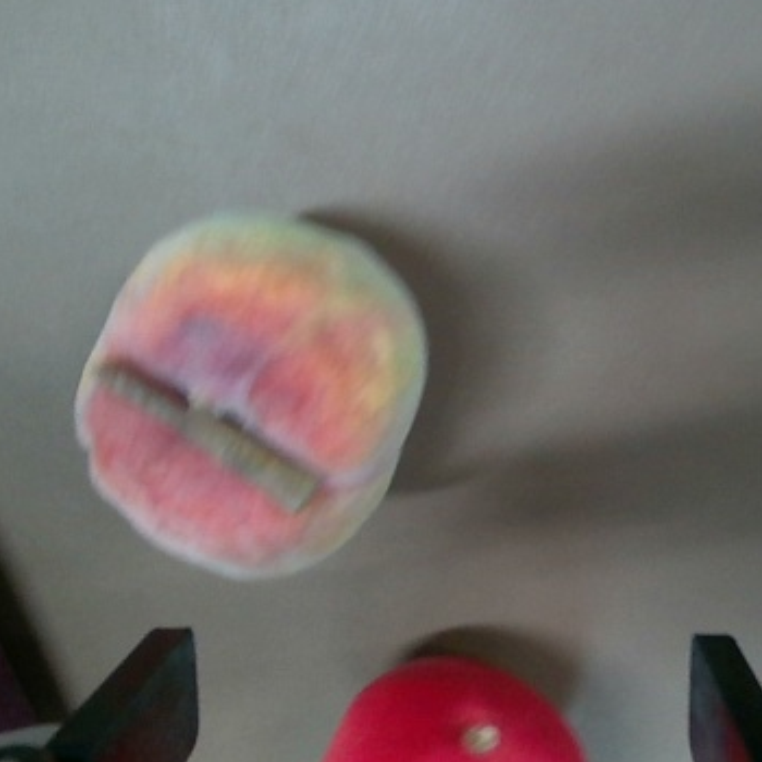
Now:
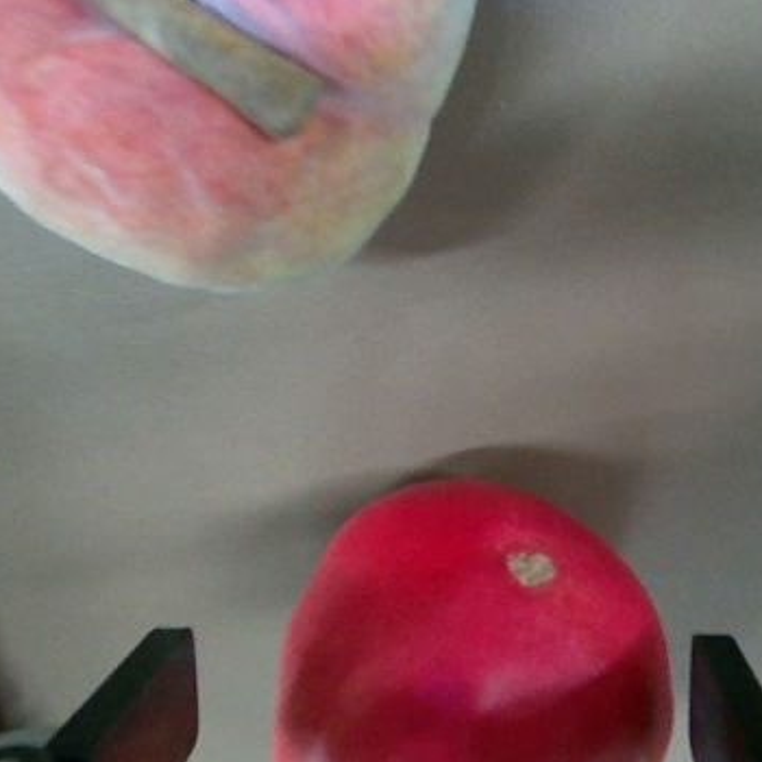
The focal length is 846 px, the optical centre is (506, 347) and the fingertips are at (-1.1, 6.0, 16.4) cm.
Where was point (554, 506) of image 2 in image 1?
[511, 676]
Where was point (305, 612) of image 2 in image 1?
out of view
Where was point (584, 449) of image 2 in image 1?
[540, 626]
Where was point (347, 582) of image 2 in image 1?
[353, 747]
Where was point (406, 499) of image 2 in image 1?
[397, 682]
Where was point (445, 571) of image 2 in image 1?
[419, 742]
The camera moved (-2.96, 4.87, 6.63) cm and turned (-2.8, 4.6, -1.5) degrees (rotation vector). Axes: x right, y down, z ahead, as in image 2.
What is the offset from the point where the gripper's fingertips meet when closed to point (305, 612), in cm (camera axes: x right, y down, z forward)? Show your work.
In image 1: out of view, so can't triangulate
Estimated depth ≈ 15.4 cm
Right of the camera = (x − centre x) × depth / focal length = (305 − 506) × 15.4 / 846 = -3.7 cm
Down from the camera = (y − centre y) × depth / focal length = (612 − 347) × 15.4 / 846 = 4.8 cm
Offset = (right, down, depth) − fingertips = (-3.7, 4.8, 15.4) − (-1.1, 6.0, 16.4) = (-2.6, -1.2, -1.0) cm
Is that point where the fingertips would close? maybe
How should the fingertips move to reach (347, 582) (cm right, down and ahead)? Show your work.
In image 1: (353, 747)
Lens distortion: small
Without the rotation = (353, 747) rotated by (2.8, -4.6, 1.5) degrees = (276, 699)
Disparity in y = 699 − 582 = 117 px
Pixels from centre = 699 − 347 = 352 px
Depth = (focal length × move down − pixels from centre × move ahead) / disparity = (846 × 4.87 − 352 × 6.63) / 117 = (4120.02 − 2333.76) / 117 = 1786.26 / 117 = 15.3 cm
Right of the camera = (x − centre x) × depth / focal length = (347 − 506) × 15.3 / 846 = -2.9 cm
Down from the camera = (y − centre y) × depth / focal length = (582 − 347) × 15.3 / 846 = 4.2 cm
Offset = (right, down, depth) − fingertips = (-2.9, 4.2, 15.3) − (-1.1, 6.0, 16.4) = (-1.8, -1.8, -1.1) cm
Is that point where the fingertips would close? no
